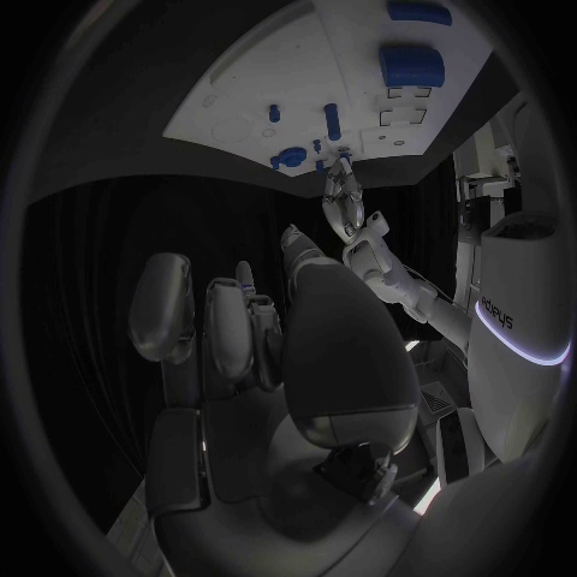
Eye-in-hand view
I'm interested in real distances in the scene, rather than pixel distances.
The straight-line distance between the spot at pixel column 255, row 174 and the spot at pixel column 409, row 260 is 1382 millimeters.
In this image, the depth of the spot at pixel column 346, row 120 is roughly 198 millimeters.
As the crow flies, the spot at pixel column 351, row 156 to the spot at pixel column 311, row 112 is 218 millimeters.
Given the spot at pixel column 243, row 178 and the spot at pixel column 311, row 112, the farther one from the lens is the spot at pixel column 243, row 178.
From the lens, the spot at pixel column 409, row 260 is about 1149 millimeters away.
Of the spot at pixel column 255, row 174 and the spot at pixel column 351, row 156, the camera is farther from the spot at pixel column 255, row 174.
